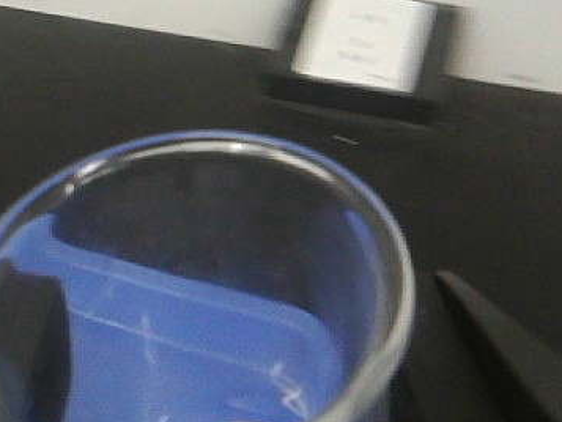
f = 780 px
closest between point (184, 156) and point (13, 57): point (184, 156)
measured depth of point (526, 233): 53.4 centimetres
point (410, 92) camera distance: 62.2 centimetres
